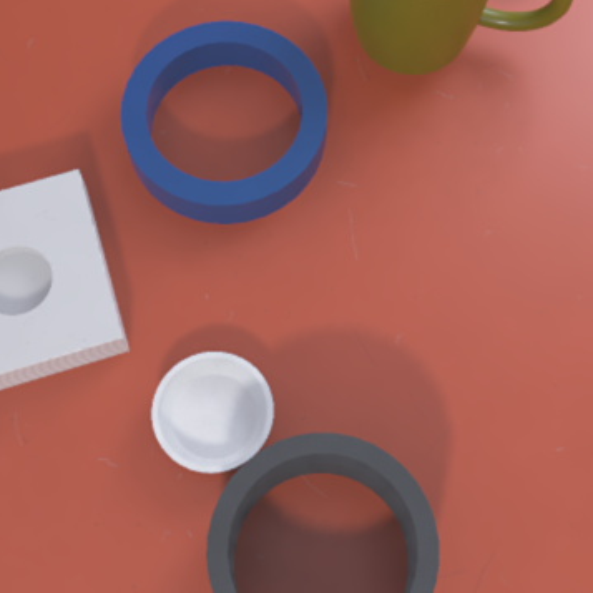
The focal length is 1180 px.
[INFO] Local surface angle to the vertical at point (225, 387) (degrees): 90°
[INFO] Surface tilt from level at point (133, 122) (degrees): 0°
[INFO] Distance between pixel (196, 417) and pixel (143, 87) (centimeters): 16 cm
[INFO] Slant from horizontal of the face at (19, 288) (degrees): 0°
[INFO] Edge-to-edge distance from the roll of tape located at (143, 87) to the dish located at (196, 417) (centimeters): 7 cm
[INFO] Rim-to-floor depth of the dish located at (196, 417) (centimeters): 1 cm
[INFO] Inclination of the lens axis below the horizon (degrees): 72°
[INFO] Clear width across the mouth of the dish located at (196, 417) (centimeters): 5 cm
